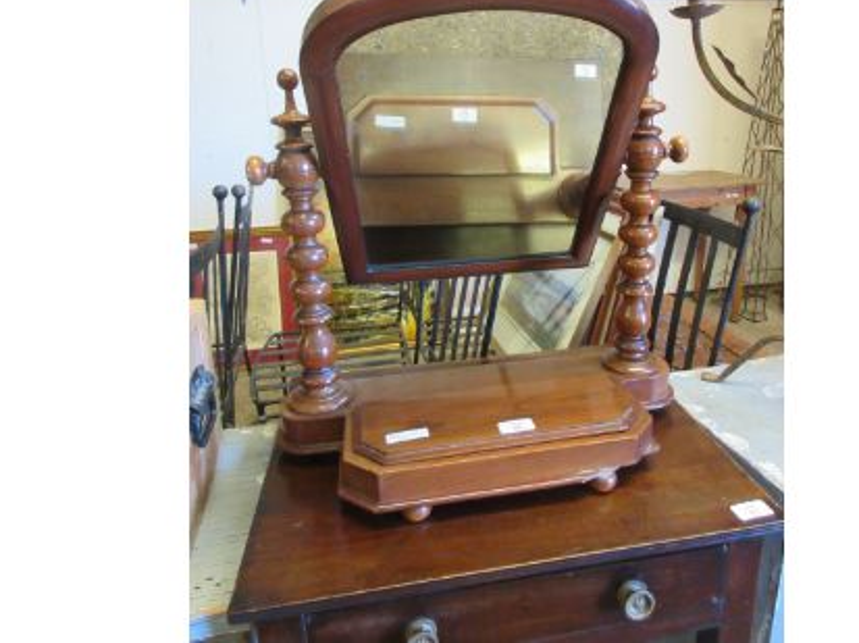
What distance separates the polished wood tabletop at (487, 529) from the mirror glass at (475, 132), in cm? 56.2
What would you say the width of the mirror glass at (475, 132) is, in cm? 42.7
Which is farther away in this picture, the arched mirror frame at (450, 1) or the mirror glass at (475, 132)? mirror glass
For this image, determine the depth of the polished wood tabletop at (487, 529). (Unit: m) 0.934
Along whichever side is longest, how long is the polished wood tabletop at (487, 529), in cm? 69.4
